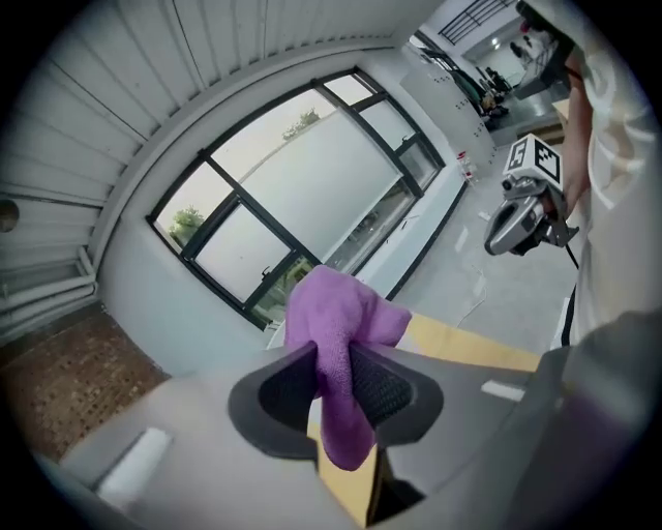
For this photo, is pixel 267,137 or pixel 442,227 closer to the camera?

Pixel 267,137.

Tell me by how much pixel 206,290 is farther from the camera than pixel 392,319. I need it in meters. Round it.

1.1 metres.

what's the real distance pixel 267,137 to pixel 280,293
I need it in meters. Round it.

1.7 metres.

How far is pixel 352,212 from me, looking through this camera? I need it in meters. Round it.

1.7 metres.

What's the depth of pixel 280,293 in this frame? I need it in meters. Round it.

1.6 metres.

Find out if pixel 442,209 is farther than 0.8 metres from the camera
Answer yes or no.

Yes.

Pixel 206,290 from pixel 352,212, distance? I need it in meters. Round it.

1.7 metres.

